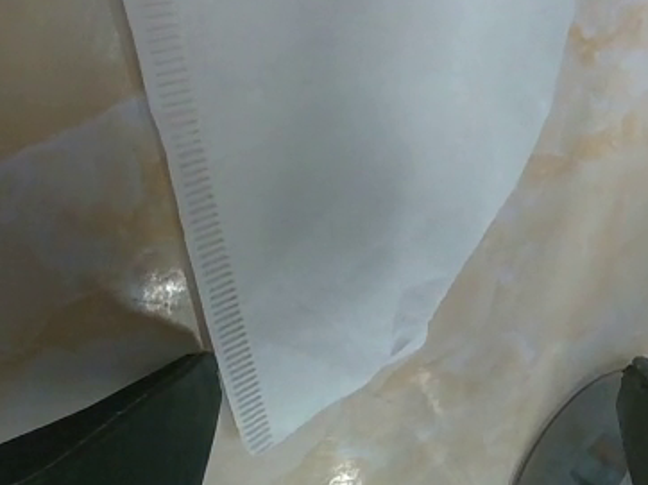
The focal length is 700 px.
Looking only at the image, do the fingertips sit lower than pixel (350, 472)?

no

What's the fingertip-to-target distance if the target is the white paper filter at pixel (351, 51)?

6.9 cm

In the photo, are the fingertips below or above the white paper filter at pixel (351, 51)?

below

